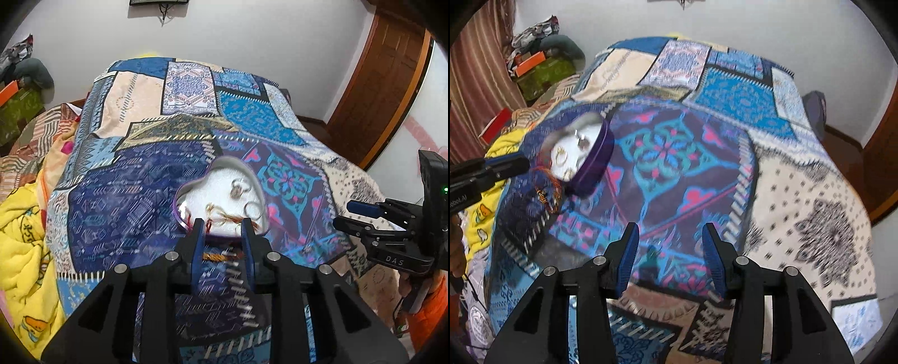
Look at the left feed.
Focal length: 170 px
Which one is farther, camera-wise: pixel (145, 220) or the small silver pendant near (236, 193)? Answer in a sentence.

I'd go with the small silver pendant near (236, 193).

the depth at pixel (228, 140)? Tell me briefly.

Estimated at 11 in.

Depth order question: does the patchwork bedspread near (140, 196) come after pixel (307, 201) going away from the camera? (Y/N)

N

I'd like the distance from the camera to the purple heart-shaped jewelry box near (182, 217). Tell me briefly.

Estimated at 6 in.

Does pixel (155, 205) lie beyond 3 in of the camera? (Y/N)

Y

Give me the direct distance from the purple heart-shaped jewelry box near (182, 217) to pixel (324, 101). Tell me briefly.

Around 88 in.

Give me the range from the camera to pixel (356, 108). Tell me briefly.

Estimated at 55 in.

